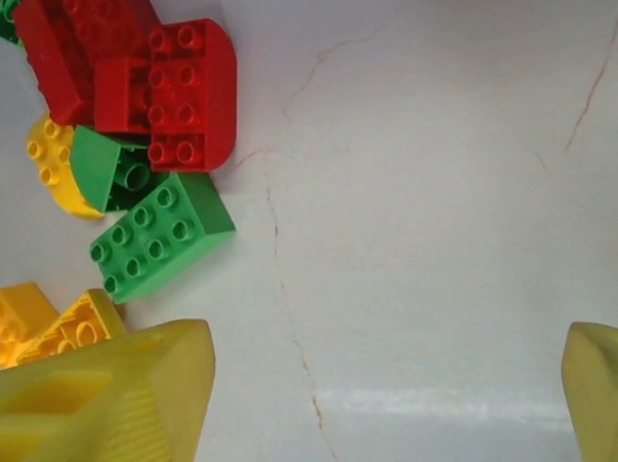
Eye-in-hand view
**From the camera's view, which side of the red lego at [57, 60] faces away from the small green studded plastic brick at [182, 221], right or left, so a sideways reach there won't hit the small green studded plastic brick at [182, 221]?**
left

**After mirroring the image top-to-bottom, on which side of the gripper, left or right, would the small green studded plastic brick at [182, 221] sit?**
left

